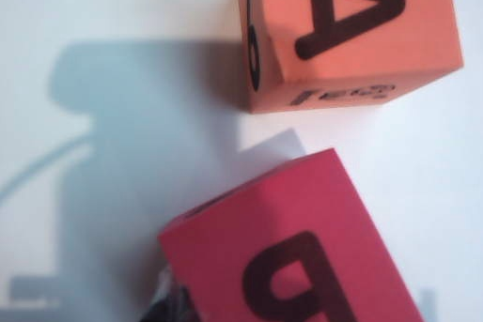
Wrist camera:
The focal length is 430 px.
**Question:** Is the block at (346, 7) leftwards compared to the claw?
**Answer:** No

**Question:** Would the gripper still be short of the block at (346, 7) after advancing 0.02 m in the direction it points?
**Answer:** Yes

